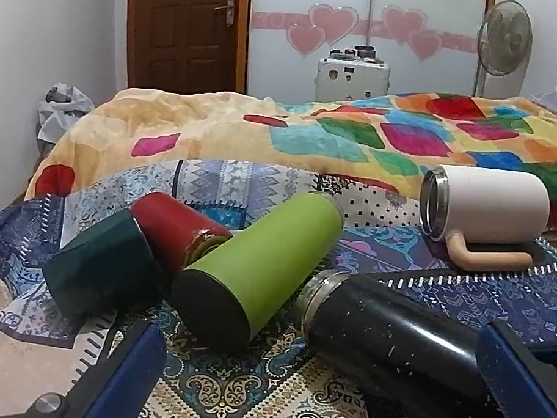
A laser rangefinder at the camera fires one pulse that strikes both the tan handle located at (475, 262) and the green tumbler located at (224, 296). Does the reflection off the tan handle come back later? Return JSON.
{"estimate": "yes"}
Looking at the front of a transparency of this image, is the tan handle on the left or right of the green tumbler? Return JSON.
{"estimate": "right"}
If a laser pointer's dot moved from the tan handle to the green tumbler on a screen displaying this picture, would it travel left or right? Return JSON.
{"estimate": "left"}
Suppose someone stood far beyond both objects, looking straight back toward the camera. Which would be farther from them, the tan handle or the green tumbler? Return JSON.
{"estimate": "the green tumbler"}
